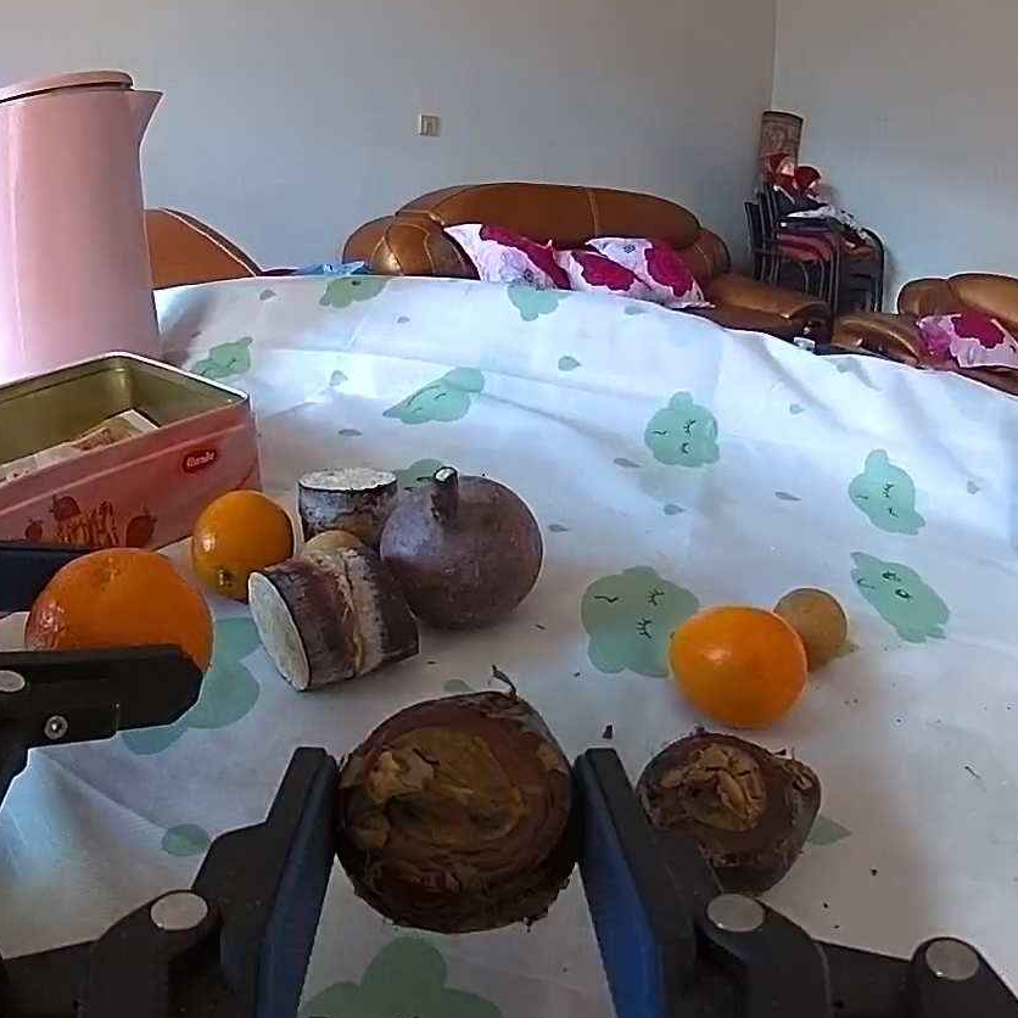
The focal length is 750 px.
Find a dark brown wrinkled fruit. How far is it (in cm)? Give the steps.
Pixel: (457, 833)
Edges: (339, 827), (571, 801)
Span in the image = sqrt((571 - 339)^2 + (827 - 801)^2) = 233 px
True span: about 3.4 cm
Depth = focal length * true span / span in the image = 750 * 3.4 / 233 = 10.9 cm
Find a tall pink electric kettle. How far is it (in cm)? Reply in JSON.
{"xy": [51, 151], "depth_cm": 35.7}
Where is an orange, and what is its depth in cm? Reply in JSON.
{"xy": [734, 658], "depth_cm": 19.4}
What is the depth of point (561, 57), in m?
2.819
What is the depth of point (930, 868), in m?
0.153
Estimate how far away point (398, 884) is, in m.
0.099
